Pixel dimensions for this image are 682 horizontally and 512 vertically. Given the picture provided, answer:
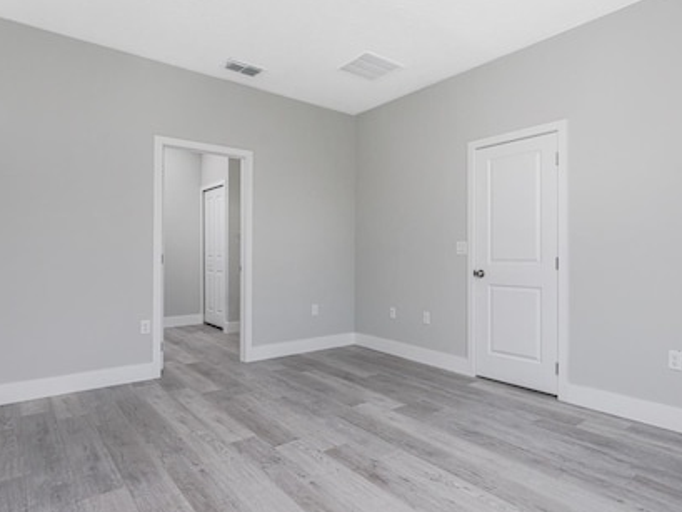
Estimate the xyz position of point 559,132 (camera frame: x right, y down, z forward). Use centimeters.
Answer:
(169, -95, 326)

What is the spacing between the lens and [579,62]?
3.12m

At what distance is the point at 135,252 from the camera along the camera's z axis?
4072 millimetres

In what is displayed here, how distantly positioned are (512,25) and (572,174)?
1.18m

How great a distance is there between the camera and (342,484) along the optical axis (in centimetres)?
220

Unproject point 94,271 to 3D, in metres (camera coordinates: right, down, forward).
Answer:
(-1.96, 0.12, 3.89)

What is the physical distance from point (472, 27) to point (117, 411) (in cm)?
376

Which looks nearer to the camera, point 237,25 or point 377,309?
point 237,25

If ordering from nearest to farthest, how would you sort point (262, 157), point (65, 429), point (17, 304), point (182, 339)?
point (65, 429) < point (17, 304) < point (262, 157) < point (182, 339)

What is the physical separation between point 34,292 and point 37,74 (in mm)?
1655

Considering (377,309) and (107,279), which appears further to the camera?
(377,309)

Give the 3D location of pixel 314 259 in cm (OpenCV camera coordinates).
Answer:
(-27, 4, 520)

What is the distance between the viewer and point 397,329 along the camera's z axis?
483 centimetres

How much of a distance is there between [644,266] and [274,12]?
3078 millimetres

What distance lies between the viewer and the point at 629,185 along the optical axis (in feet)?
9.36

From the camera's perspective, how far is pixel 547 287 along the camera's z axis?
11.1 ft

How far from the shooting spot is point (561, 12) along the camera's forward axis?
2.94 metres

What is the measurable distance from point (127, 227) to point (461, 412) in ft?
10.2

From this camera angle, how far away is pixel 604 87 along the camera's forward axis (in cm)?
297

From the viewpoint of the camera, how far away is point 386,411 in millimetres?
3168

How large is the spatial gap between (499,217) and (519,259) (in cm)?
41

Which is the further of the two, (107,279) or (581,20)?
(107,279)

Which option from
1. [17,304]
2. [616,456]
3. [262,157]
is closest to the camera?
[616,456]
